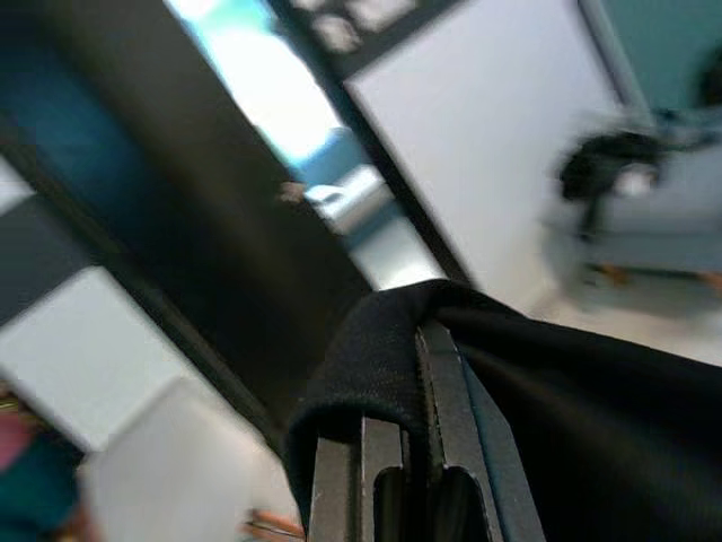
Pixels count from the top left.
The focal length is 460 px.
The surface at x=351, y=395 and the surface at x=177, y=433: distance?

roughly 0.920 metres

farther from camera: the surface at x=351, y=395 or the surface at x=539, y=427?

the surface at x=539, y=427

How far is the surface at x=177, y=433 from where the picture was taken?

roughly 0.871 metres

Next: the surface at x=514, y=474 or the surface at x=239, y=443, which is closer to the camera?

the surface at x=514, y=474

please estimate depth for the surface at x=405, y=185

roughly 1.275 metres

